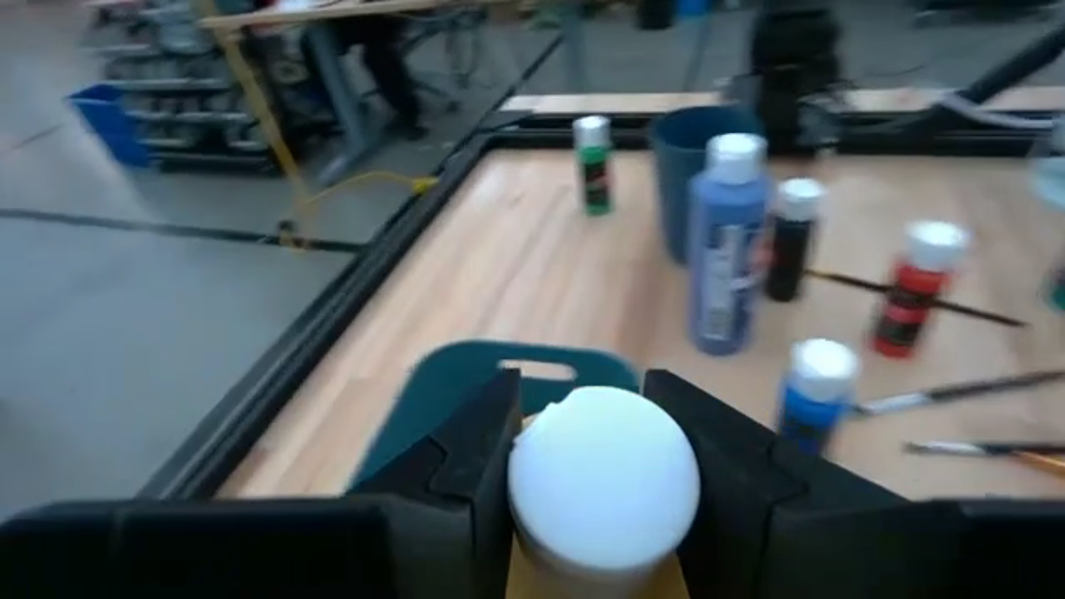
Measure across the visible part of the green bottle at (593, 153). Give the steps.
Actual span ≈ 10.0 cm
Opposite edges: (590, 117), (600, 213)
Apparent span = √((600 - 590)² + (213 - 117)²) = 97 px
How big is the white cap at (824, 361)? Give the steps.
Actual span ≈ 3.1 cm
Opposite edges: (819, 399), (828, 340)
Apparent span = √((828 - 819)² + (399 - 340)²) = 60 px
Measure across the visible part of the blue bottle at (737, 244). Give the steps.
Actual span ≈ 4.9 cm
Opposite edges: (689, 243), (766, 245)
Apparent span = √((766 - 689)² + (245 - 243)²) = 77 px
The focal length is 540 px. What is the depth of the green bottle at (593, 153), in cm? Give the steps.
Distance = focal length · actual span / apparent span = 540 · 10.0 / 97 = 55.7 cm
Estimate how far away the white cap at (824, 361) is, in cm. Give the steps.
Distance = focal length · actual span / apparent span = 540 · 3.1 / 60 = 27.9 cm
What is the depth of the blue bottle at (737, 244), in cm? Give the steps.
Distance = focal length · actual span / apparent span = 540 · 4.9 / 77 = 34.4 cm
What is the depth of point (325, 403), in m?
0.43
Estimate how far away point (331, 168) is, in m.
2.77
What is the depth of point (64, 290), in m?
2.27
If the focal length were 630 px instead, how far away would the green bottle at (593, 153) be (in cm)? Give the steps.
Distance = focal length · actual span / apparent span = 630 · 10.0 / 97 = 64.9 cm
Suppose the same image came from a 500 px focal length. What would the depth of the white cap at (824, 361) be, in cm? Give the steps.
Distance = focal length · actual span / apparent span = 500 · 3.1 / 60 = 25.8 cm
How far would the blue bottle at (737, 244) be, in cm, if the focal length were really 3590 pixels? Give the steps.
Distance = focal length · actual span / apparent span = 3590 · 4.9 / 77 = 228.5 cm
